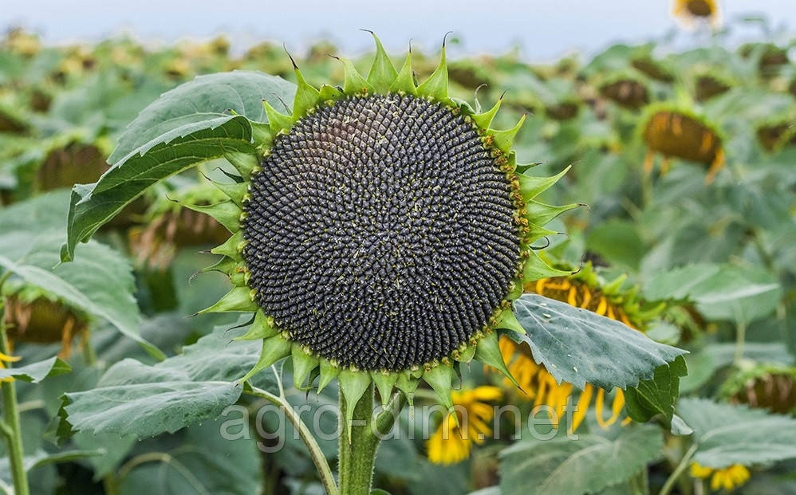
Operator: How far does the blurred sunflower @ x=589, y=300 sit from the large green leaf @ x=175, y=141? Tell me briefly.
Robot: Roughly 438 mm.
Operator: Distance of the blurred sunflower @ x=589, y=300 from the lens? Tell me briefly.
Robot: The camera is 1290 mm from the blurred sunflower @ x=589, y=300.
